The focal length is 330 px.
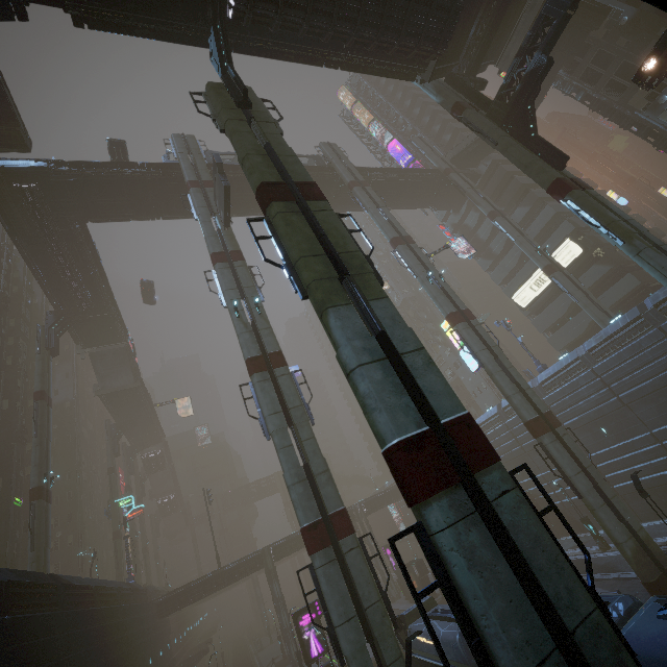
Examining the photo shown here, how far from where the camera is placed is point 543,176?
17719 millimetres

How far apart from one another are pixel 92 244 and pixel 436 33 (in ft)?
112

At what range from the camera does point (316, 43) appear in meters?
16.9

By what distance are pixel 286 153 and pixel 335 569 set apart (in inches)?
656

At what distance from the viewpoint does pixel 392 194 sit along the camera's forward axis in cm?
4331

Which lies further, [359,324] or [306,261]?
[306,261]

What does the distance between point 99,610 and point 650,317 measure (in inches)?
1705

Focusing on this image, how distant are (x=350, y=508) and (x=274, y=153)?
47.6 meters

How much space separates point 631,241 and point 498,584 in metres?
16.6

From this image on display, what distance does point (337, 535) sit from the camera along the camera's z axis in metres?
14.6

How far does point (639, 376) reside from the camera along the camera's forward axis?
26.1 m

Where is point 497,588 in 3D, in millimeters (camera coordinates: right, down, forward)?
(2642, 4101, 5367)

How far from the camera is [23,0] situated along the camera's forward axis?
12734mm

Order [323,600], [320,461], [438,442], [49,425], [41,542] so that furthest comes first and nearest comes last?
[49,425] → [41,542] → [320,461] → [323,600] → [438,442]

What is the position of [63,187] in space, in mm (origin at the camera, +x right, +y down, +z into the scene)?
(-22554, -12211, 27812)

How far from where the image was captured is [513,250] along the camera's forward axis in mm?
45625

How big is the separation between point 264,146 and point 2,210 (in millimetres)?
28225

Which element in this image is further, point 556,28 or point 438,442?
point 556,28

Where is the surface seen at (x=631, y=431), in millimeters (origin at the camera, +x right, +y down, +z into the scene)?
(24563, 8130, 27531)

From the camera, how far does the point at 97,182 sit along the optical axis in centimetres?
2859

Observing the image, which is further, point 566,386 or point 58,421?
point 58,421

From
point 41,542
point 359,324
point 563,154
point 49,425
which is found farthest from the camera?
point 49,425

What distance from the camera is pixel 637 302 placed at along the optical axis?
117 feet
